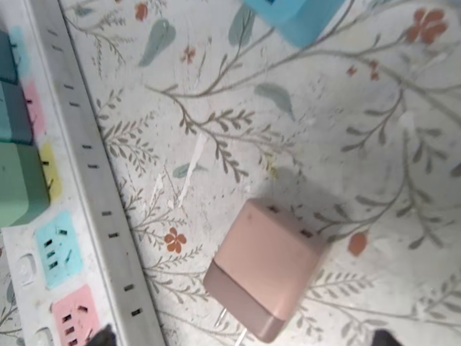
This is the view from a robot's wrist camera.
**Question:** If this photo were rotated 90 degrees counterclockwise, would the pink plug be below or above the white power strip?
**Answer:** above

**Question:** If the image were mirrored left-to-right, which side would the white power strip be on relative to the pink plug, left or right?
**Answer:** right

